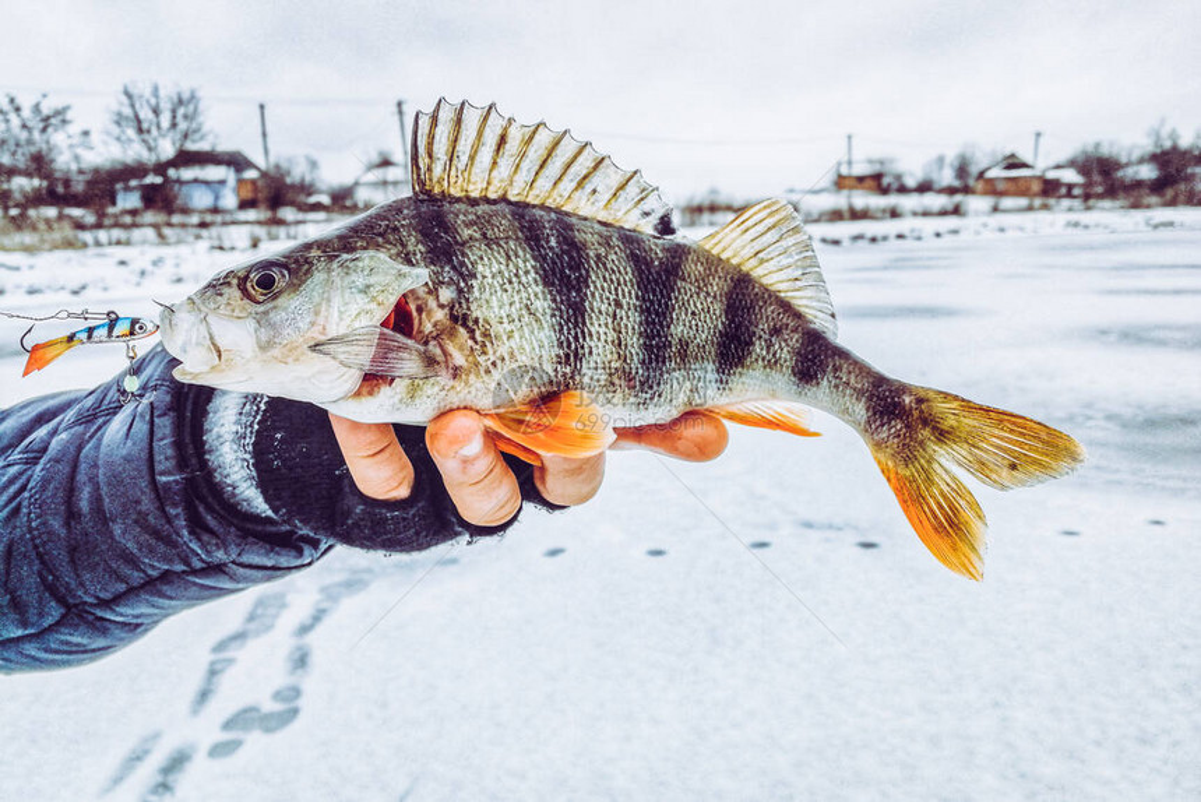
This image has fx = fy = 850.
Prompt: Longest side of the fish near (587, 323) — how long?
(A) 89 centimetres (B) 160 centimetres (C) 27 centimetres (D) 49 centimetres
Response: C

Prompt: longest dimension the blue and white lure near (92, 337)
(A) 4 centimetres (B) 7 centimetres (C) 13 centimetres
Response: A

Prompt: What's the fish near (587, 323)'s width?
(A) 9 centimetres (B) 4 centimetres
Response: A

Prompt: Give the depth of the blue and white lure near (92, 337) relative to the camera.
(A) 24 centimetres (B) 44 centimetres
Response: A

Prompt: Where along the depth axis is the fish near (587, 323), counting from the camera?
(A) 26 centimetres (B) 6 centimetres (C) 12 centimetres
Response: A

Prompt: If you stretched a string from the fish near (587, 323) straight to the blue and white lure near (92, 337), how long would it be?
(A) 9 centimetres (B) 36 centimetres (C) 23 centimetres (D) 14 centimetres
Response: D

